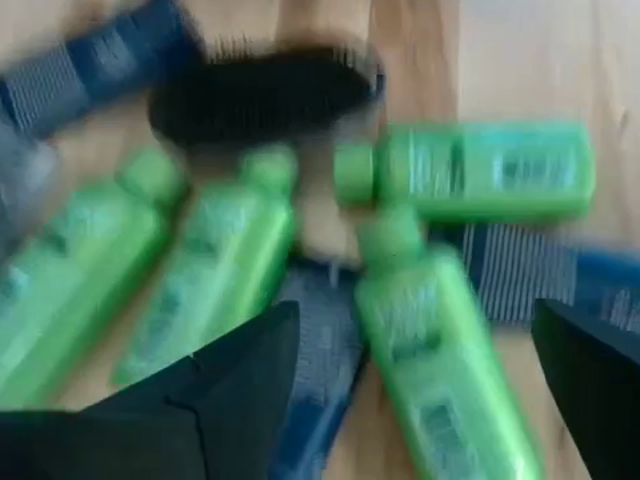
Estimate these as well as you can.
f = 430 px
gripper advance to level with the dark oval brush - 0.101 m
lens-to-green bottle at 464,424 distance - 0.124 m
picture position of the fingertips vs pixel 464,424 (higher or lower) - higher
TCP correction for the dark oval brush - 0.061 m to the left, 0.049 m up
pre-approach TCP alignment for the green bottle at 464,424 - 0.013 m to the right, 0.038 m down
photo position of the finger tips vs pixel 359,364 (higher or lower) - higher
